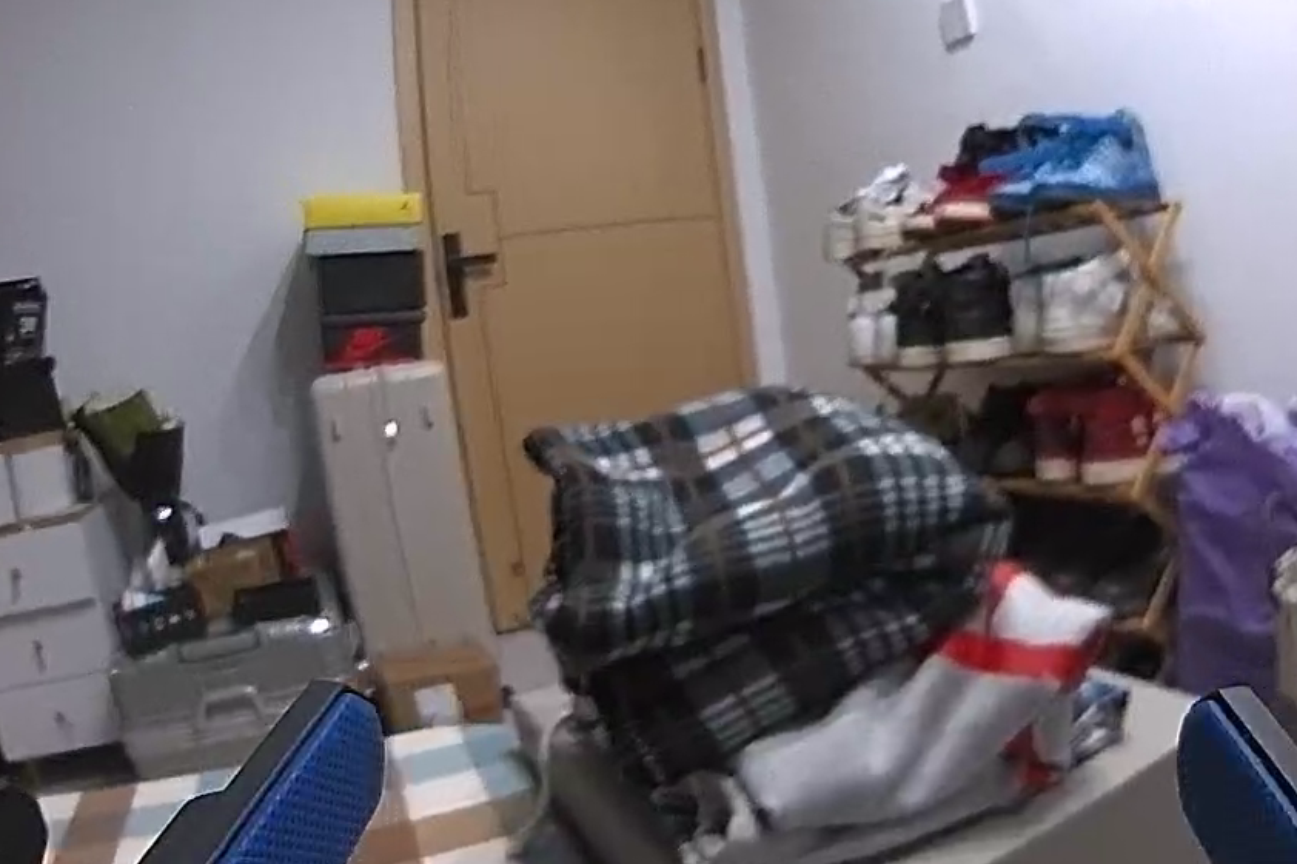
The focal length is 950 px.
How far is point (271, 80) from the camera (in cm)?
204.6
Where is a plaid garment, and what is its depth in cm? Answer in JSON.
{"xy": [754, 552], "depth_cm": 47.0}
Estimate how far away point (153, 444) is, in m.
1.68
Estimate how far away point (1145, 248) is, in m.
1.44
